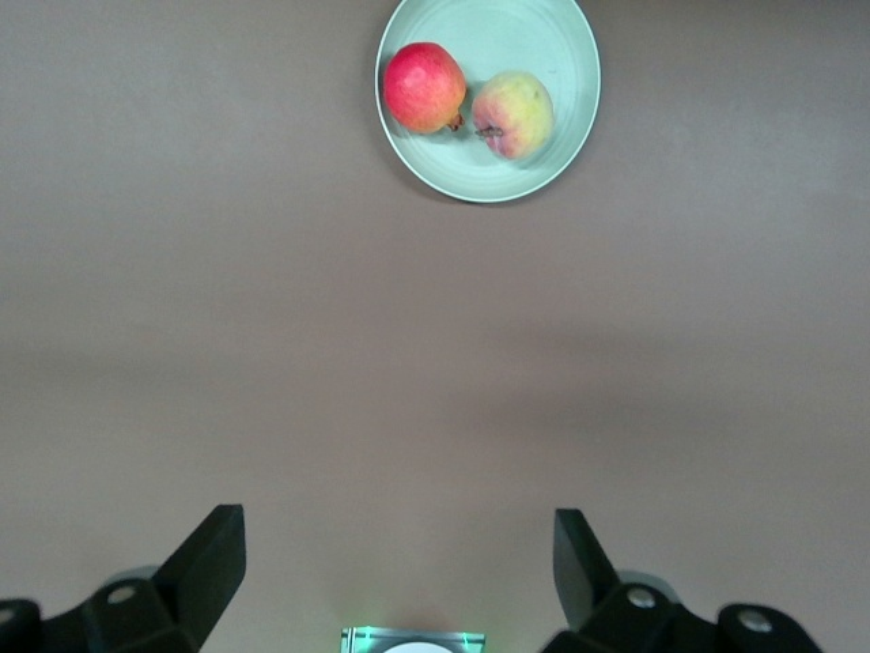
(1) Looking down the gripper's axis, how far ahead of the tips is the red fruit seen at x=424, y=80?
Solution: 33.2 cm.
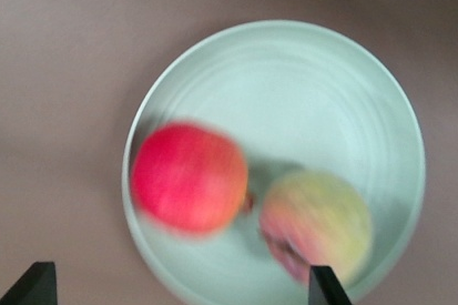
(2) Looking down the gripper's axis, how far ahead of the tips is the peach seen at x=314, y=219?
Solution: 11.5 cm.
